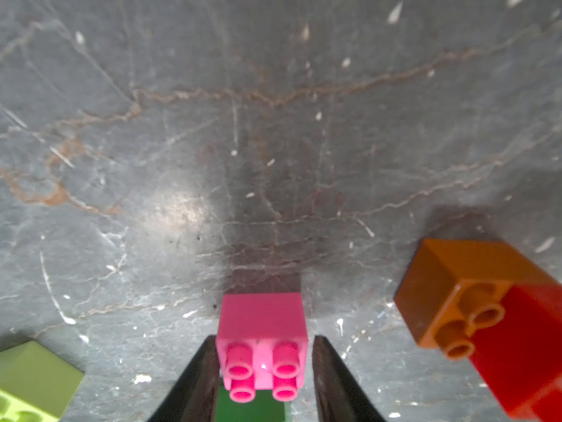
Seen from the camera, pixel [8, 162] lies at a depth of 0.063 metres.
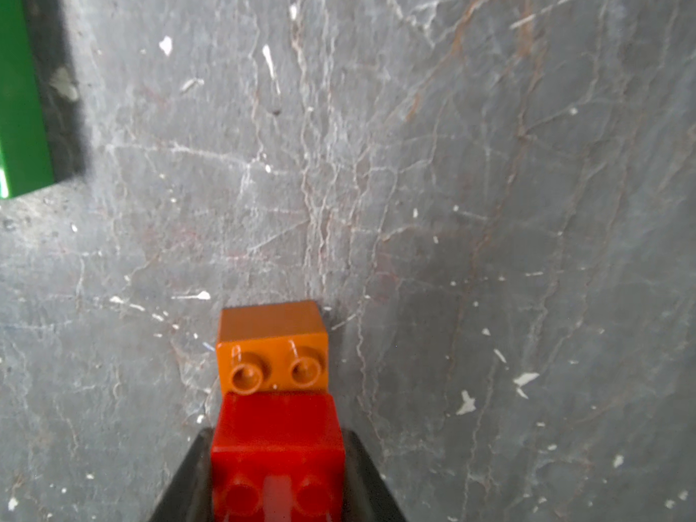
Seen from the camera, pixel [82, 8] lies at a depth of 0.069 metres.
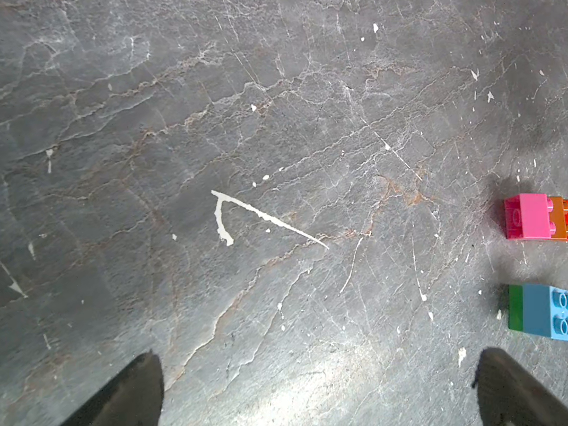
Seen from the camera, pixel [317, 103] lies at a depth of 0.200 metres.
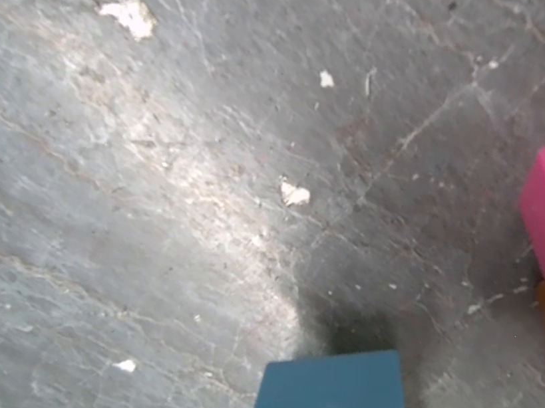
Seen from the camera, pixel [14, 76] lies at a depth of 0.119 metres.
